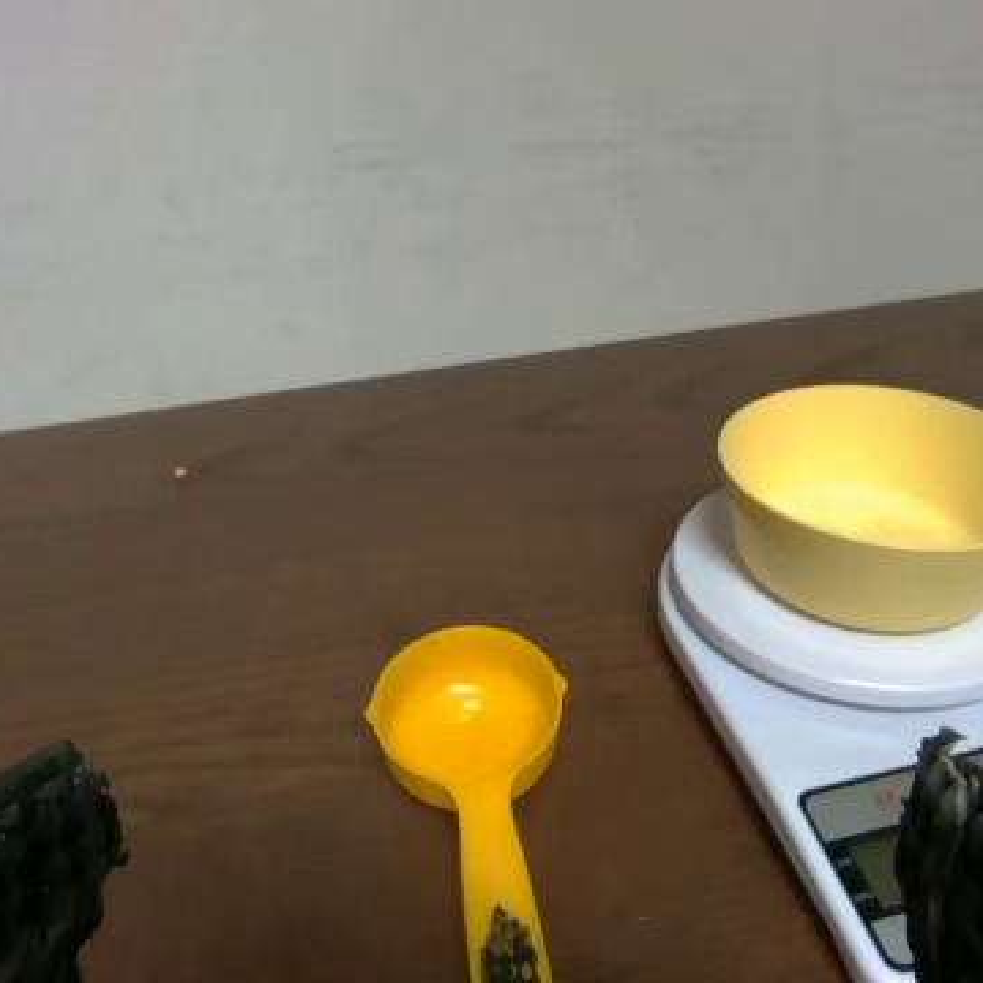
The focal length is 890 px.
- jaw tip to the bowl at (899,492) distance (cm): 31.6
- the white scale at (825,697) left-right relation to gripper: right
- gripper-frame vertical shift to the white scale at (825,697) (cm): down by 12.0
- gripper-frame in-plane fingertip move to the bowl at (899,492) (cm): right by 15.9, down by 8.9
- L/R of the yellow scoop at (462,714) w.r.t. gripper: left
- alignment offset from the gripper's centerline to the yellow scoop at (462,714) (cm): left by 1.9, down by 14.7
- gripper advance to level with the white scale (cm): 16.6
